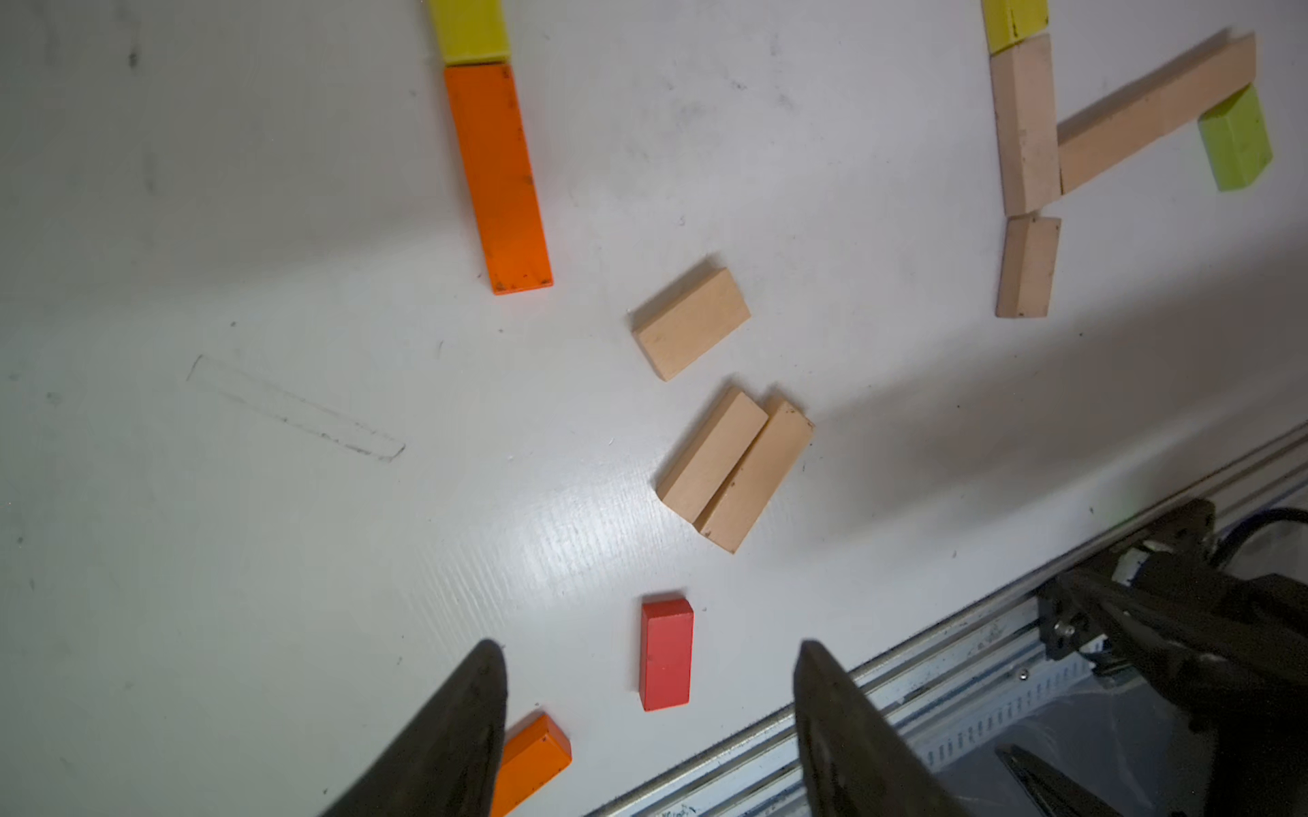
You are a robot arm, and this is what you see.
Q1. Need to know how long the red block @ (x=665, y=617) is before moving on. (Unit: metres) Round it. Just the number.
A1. 0.06

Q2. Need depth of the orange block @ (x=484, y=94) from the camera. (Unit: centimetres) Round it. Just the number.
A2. 20

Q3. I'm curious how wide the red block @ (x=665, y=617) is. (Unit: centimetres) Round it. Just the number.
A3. 3

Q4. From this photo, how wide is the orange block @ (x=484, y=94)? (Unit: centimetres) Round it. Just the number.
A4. 3

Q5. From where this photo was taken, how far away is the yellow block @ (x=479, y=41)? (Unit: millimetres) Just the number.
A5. 192

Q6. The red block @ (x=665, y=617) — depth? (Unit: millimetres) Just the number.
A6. 270

